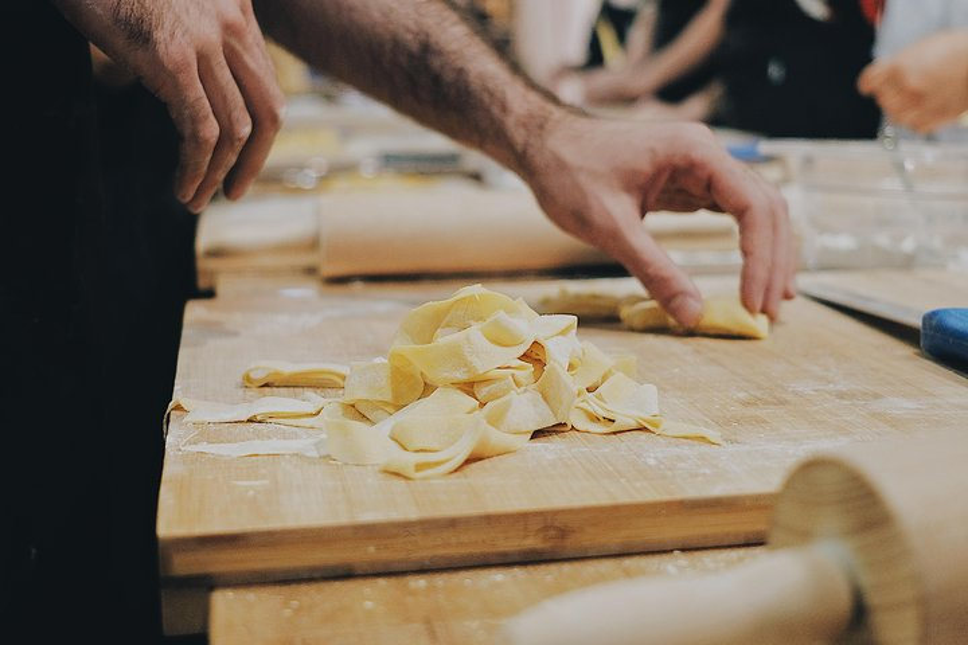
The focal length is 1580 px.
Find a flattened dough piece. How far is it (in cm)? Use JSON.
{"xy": [709, 324], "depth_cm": 100.8}
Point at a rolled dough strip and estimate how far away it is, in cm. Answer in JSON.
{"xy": [249, 409], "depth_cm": 83.3}
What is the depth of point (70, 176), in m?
0.944
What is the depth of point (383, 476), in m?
0.760
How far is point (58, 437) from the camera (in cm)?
90.1
